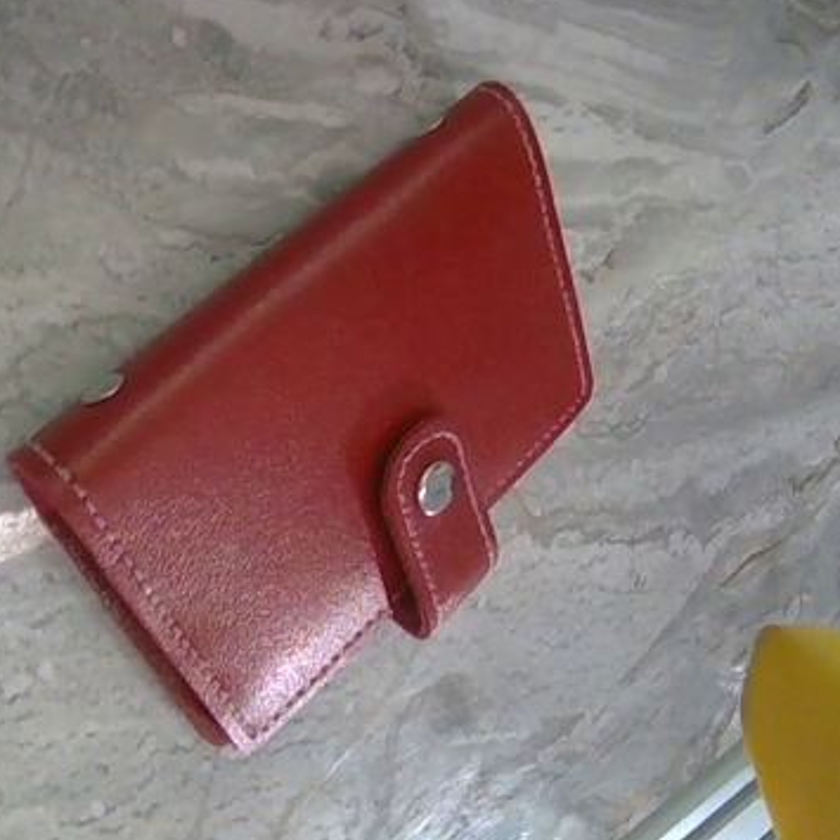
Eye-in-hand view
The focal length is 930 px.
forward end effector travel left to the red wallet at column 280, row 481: 2.2 inches
